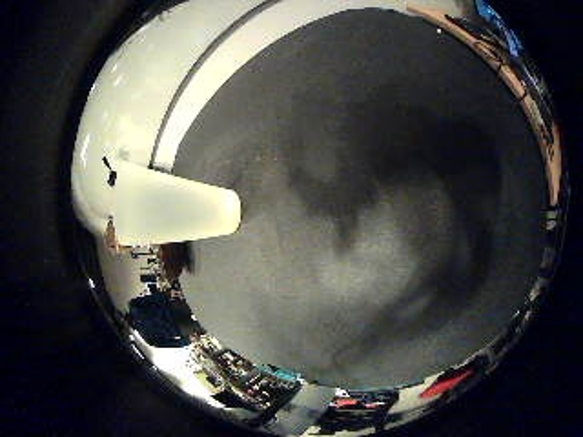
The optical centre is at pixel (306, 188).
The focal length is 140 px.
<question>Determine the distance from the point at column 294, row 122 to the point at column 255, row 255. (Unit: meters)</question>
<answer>0.198 meters.</answer>
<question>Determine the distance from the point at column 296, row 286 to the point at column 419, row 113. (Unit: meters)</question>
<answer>0.250 meters.</answer>
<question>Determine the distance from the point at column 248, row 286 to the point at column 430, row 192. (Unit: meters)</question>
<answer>0.273 meters.</answer>
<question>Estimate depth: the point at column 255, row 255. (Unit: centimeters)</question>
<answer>17.1 centimeters.</answer>
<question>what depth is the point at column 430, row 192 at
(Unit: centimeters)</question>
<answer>11.0 centimeters.</answer>
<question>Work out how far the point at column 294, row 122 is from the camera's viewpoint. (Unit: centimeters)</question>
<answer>18.5 centimeters.</answer>
